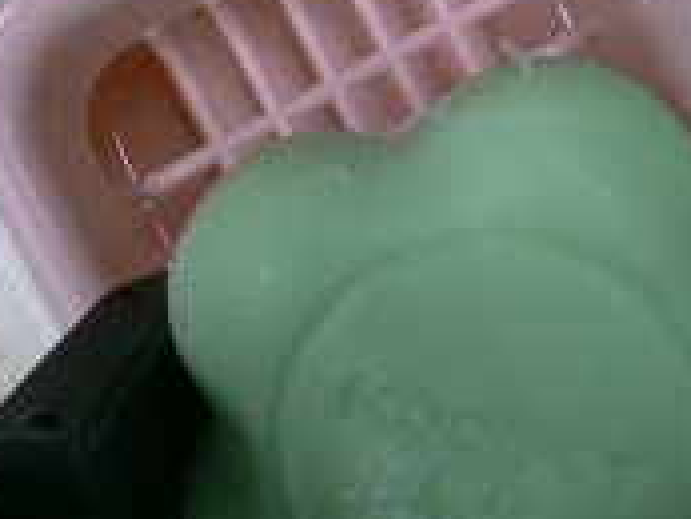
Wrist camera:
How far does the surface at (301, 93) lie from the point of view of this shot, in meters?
0.124 meters

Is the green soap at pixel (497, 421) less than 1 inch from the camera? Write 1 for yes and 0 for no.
0

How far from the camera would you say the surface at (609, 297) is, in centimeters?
6.6 centimeters

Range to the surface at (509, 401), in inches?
2.6 inches

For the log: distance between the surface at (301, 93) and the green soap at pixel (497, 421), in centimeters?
7.0 centimeters

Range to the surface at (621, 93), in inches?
2.7 inches

